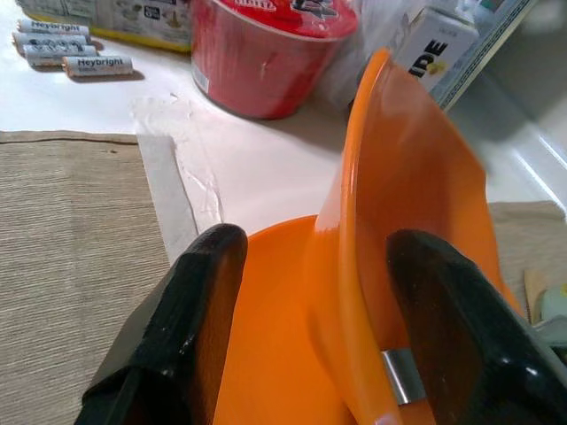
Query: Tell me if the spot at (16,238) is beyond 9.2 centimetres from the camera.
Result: yes
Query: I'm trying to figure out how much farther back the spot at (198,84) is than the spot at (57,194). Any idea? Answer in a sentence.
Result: Compared with the spot at (57,194), the spot at (198,84) is farther from the lens by 9.5 centimetres.
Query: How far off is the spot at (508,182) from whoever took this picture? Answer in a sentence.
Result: The spot at (508,182) is at a depth of 37.1 centimetres.
